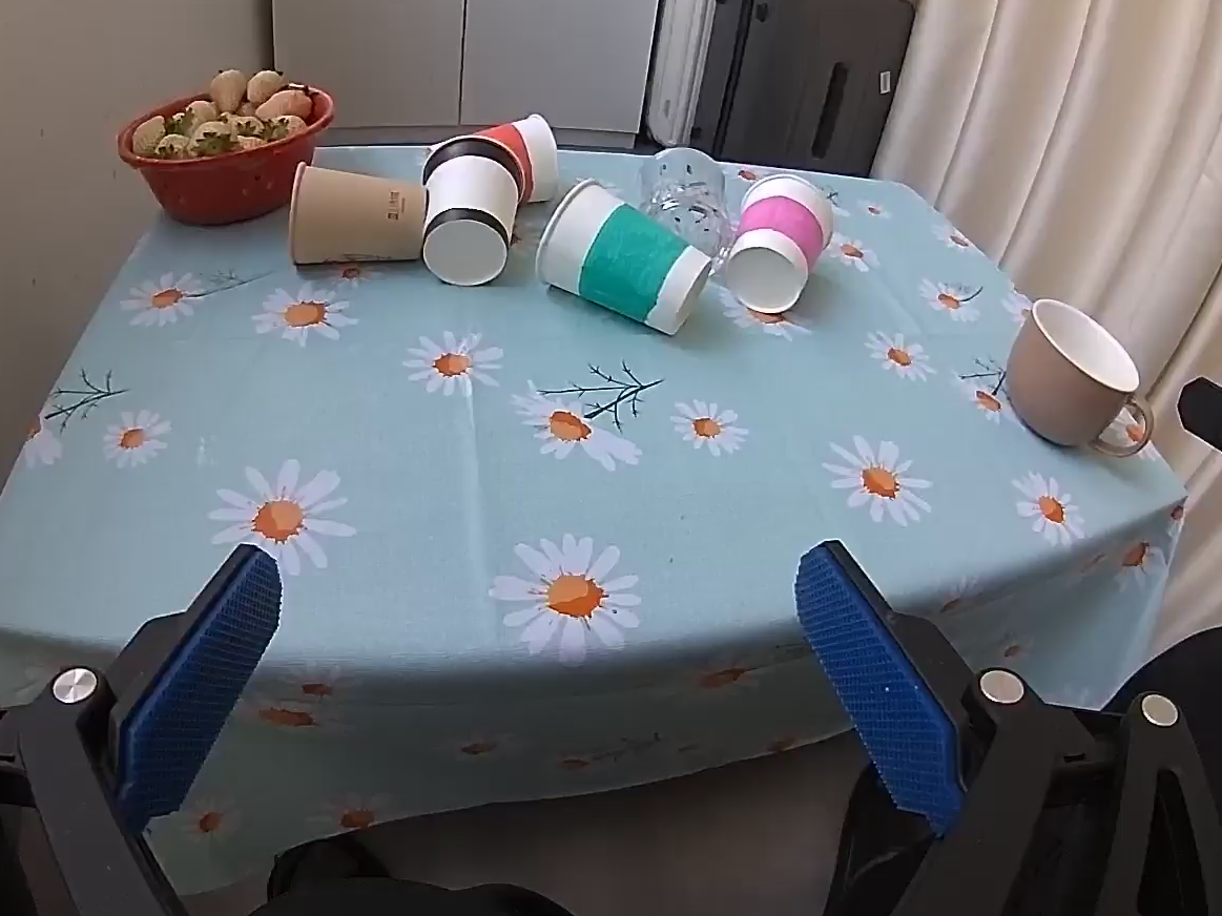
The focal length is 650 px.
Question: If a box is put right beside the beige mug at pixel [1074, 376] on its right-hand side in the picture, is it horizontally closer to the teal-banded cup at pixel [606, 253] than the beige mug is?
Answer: No

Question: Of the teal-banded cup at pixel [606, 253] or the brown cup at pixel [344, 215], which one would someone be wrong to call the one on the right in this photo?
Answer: The brown cup

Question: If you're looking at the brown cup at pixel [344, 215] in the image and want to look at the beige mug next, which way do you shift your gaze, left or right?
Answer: Right

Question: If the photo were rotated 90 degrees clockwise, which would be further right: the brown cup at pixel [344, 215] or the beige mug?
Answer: The brown cup

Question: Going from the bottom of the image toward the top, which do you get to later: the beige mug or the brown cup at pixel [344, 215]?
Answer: The brown cup

